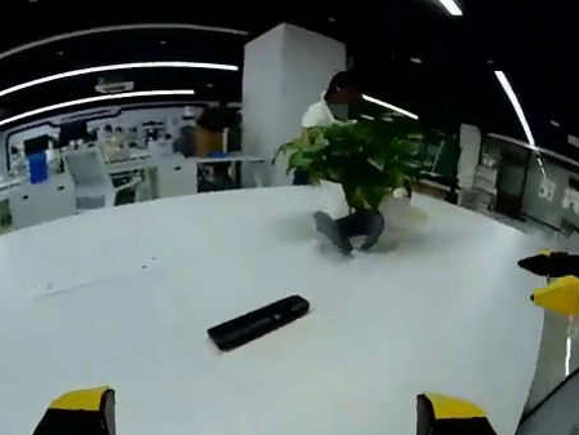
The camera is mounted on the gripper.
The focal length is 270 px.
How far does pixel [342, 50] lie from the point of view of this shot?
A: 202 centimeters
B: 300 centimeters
B
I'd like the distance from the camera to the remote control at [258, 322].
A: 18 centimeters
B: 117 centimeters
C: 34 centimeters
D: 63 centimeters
C
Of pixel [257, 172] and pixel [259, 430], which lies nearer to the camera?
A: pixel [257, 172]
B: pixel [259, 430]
B
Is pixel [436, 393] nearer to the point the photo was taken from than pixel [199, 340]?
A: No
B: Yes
B
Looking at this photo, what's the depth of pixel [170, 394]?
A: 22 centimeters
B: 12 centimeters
A
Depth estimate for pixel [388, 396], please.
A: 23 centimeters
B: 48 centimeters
A
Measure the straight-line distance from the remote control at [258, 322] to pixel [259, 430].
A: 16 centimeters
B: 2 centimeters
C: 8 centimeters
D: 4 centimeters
A
